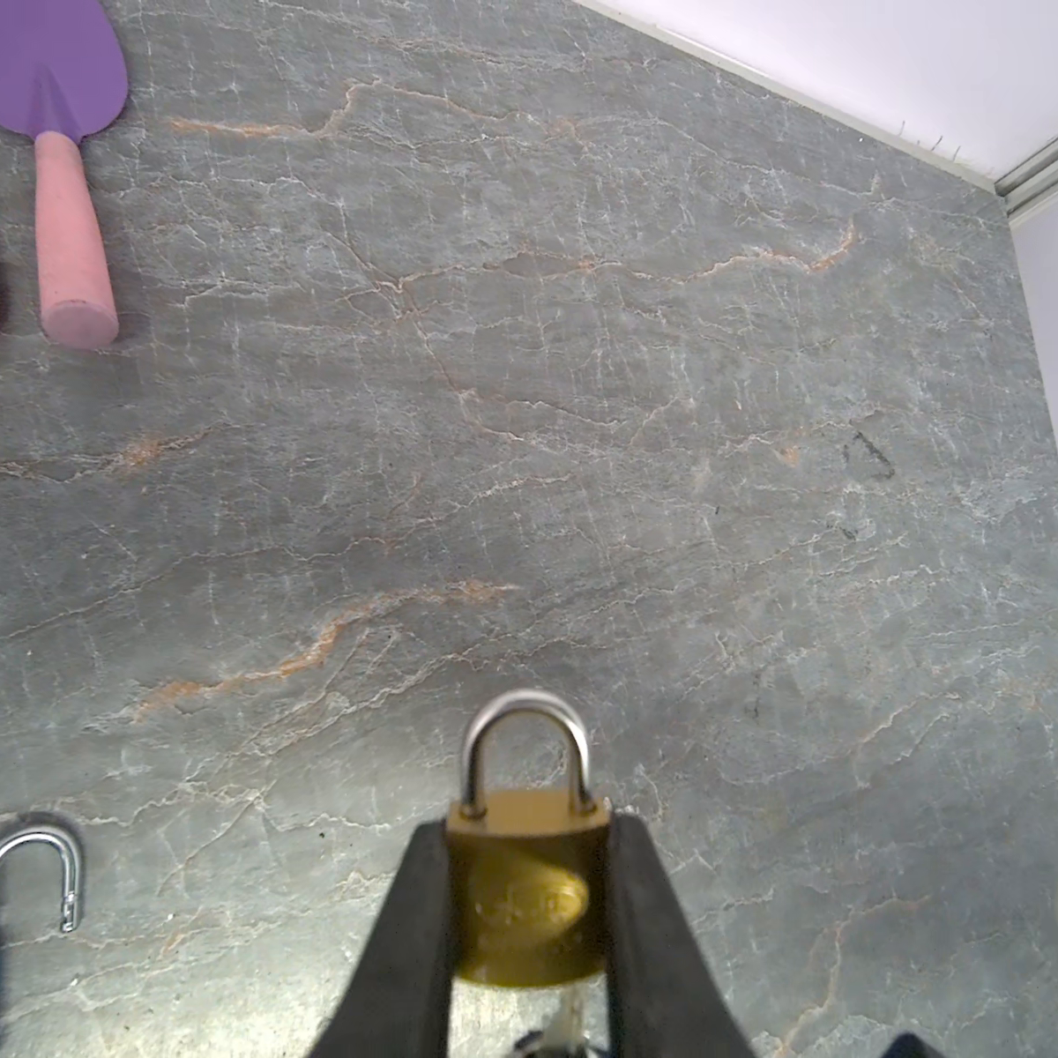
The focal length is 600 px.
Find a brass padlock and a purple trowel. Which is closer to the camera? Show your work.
Brass padlock: pixel (525, 839), depth ≈ 8.5 cm
Purple trowel: pixel (31, 56), depth ≈ 28.1 cm
Comparison: 8.5 < 28.1
Closer: brass padlock
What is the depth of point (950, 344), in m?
0.500
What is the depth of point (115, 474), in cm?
26.2
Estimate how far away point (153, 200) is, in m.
0.294
